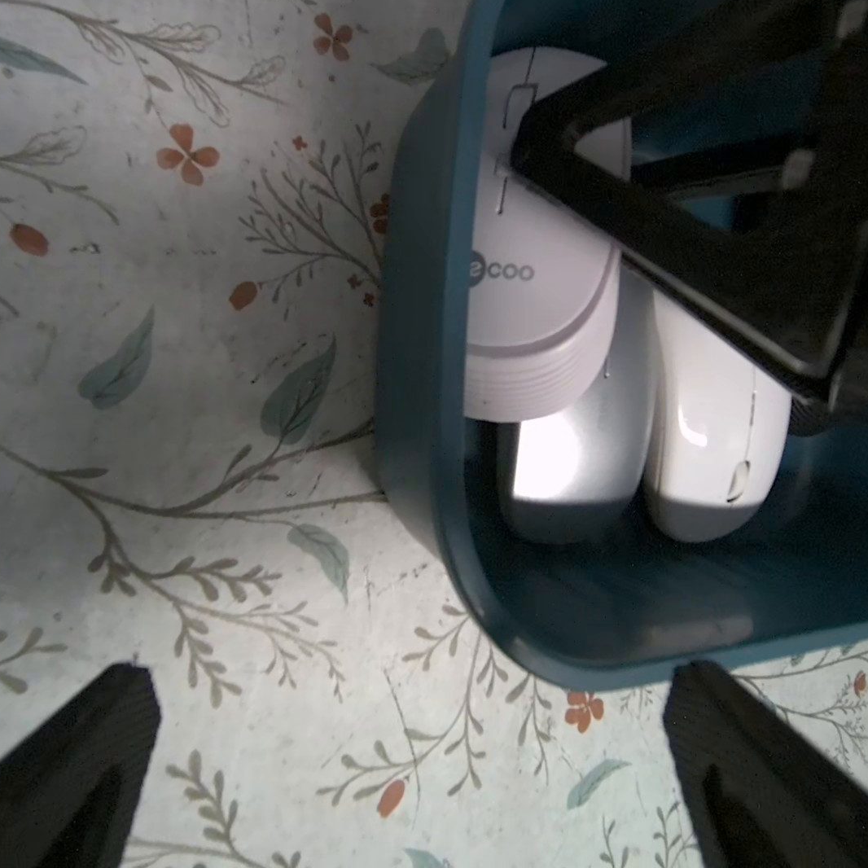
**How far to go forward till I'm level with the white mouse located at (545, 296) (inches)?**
2.4 in

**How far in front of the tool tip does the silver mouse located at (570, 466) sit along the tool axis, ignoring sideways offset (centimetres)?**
7.5 cm

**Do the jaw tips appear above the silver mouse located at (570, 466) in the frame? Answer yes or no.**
No

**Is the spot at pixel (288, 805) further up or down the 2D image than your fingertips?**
Down

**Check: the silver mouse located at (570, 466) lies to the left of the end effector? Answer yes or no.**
No

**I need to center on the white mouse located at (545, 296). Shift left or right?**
Right

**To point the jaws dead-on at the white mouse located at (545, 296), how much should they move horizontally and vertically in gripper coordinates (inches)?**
Right by 1.3 in; up by 1.8 in

